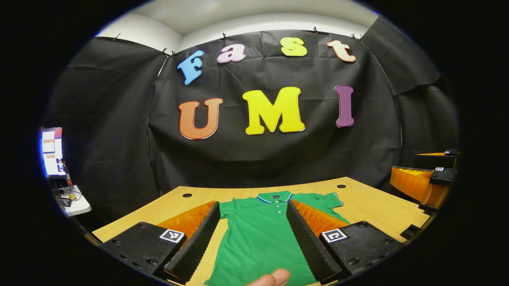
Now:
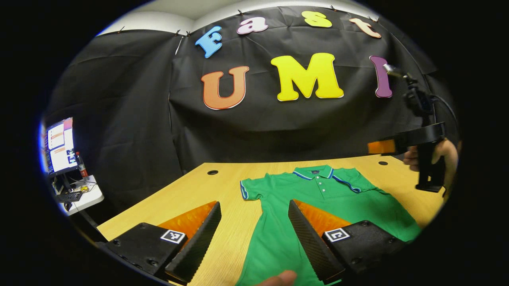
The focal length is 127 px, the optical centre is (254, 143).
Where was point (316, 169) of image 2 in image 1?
[277, 194]
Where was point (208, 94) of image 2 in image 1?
[184, 123]
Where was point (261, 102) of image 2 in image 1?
[231, 135]
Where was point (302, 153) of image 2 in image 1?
[267, 180]
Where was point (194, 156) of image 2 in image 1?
[169, 180]
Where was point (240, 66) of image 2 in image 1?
[215, 98]
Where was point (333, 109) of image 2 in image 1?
[294, 141]
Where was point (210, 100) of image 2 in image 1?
[185, 129]
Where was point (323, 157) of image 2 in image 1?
[284, 183]
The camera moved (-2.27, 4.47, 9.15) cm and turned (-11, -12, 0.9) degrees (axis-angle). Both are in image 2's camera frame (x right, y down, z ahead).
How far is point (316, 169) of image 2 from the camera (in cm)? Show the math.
Match in image 1: (277, 194)
Lens distortion: too large to triangulate
Depth ≈ 48.1 cm
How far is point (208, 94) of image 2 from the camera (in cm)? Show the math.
Match in image 1: (184, 123)
Lens distortion: too large to triangulate
Depth ≈ 64.5 cm
